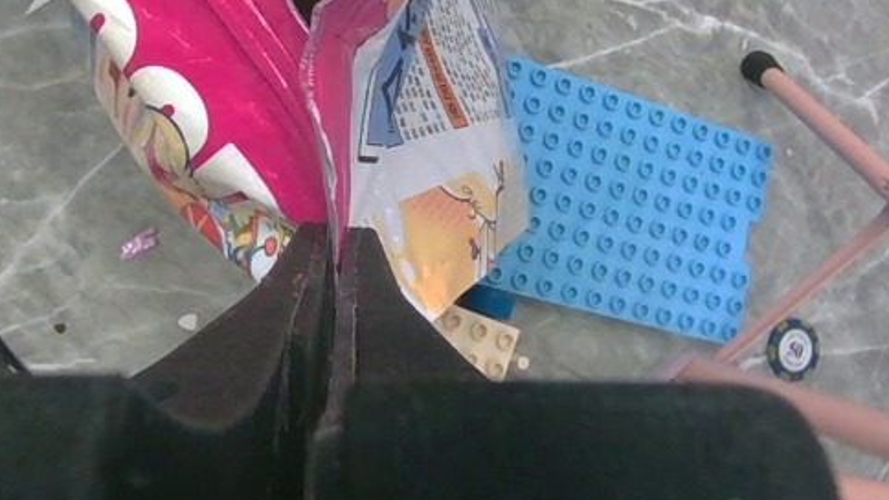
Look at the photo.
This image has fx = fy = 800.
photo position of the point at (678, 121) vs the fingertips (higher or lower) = higher
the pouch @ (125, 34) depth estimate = 15.4 cm
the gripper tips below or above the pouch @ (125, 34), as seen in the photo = below
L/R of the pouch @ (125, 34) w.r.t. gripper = left
